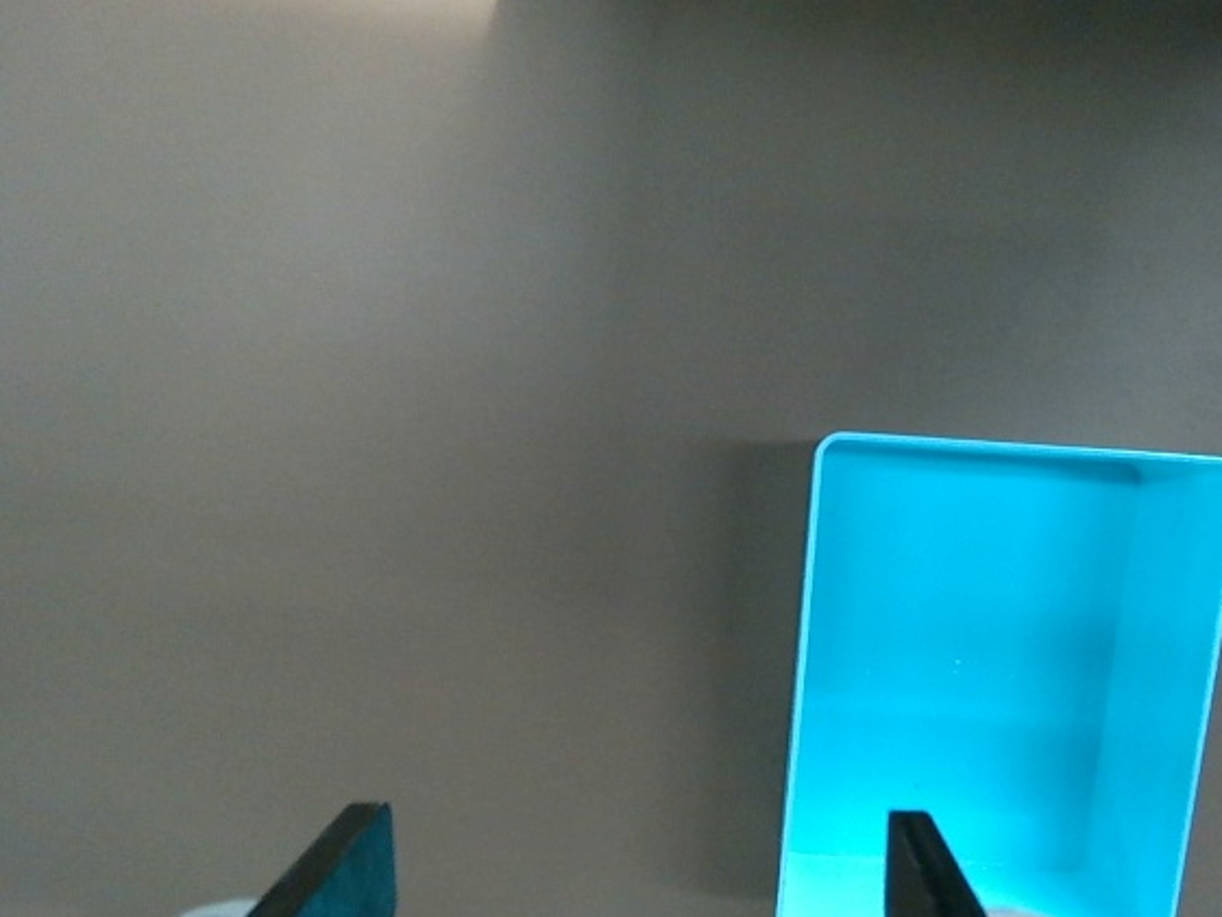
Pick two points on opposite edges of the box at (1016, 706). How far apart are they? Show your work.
Actual span: about 25.3 cm
Endpoints: (795, 687), (1207, 723)
Apparent span = sqrt((1207 - 795)^2 + (723 - 687)^2) = 414 px
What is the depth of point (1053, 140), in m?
0.54
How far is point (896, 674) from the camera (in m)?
0.59
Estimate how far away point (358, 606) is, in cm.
58.4
